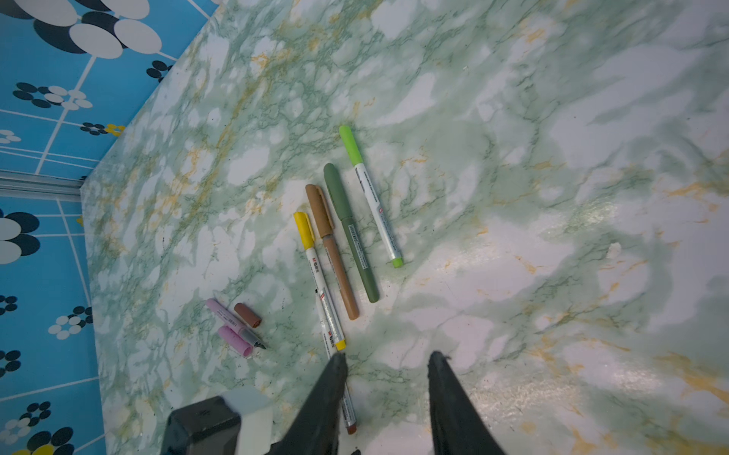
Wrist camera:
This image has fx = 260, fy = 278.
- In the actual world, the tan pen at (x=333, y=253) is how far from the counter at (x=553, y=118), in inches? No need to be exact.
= 8
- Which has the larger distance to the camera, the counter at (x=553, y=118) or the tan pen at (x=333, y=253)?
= tan pen
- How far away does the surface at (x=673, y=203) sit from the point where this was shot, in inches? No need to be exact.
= 6
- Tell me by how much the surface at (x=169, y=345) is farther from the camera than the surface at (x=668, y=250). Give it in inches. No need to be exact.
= 10
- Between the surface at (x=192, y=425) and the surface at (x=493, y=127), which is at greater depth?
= surface at (x=493, y=127)
